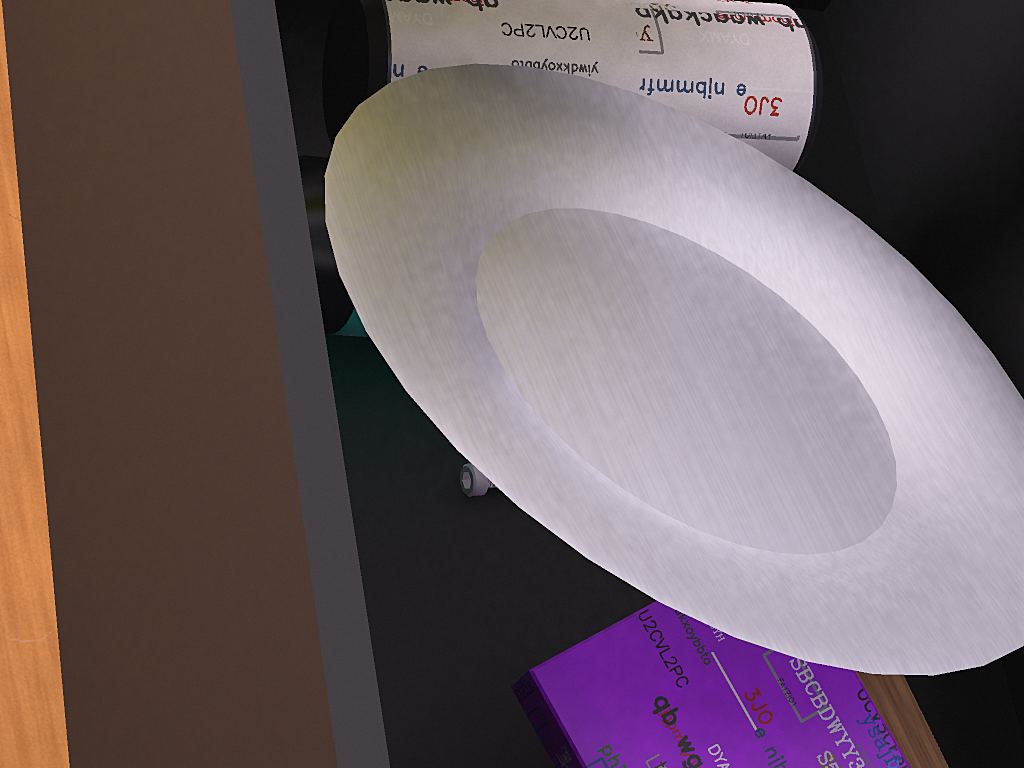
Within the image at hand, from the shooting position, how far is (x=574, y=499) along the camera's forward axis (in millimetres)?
580

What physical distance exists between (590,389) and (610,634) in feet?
0.208

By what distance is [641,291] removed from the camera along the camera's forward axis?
26.48 inches

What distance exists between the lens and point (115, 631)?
25.02 inches

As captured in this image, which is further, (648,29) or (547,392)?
(648,29)

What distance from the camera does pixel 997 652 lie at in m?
0.612

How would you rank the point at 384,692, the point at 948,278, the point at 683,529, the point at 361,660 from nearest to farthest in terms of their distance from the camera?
the point at 361,660, the point at 683,529, the point at 384,692, the point at 948,278

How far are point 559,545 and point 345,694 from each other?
25.3 centimetres

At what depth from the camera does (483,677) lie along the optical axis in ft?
2.371

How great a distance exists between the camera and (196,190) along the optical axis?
0.599 m

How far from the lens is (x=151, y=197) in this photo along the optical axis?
0.631 meters

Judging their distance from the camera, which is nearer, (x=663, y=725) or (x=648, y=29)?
(x=663, y=725)

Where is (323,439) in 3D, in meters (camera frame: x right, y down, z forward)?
(-0.038, 0.011, 0.536)

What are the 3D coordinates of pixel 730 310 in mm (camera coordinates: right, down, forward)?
(57, -19, 687)

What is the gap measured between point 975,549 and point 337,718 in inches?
8.07

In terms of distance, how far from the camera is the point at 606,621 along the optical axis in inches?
29.47

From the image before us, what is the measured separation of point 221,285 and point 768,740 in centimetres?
18.0

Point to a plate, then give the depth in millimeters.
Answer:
(688,365), 658 millimeters
